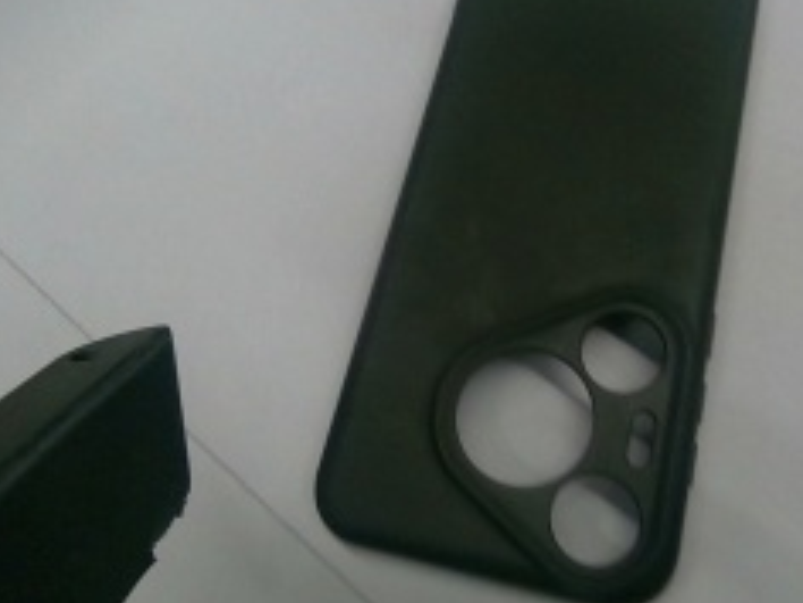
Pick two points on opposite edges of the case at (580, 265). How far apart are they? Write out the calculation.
Actual size ~ 7.5 cm
Endpoints: (392, 231), (714, 289)
Apparent size = sqrt((714 - 392)**2 + (289 - 231)**2) = 327 px
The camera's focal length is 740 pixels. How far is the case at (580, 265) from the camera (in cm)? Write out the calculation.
Depth = focal length * actual size / apparent size = 740 * 7.5 / 327 = 17.0 cm
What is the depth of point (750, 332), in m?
0.167
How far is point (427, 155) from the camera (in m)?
0.183
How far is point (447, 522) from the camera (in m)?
0.153
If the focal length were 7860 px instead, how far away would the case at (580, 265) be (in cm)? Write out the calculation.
Depth = focal length * actual size / apparent size = 7860 * 7.5 / 327 = 180.3 cm
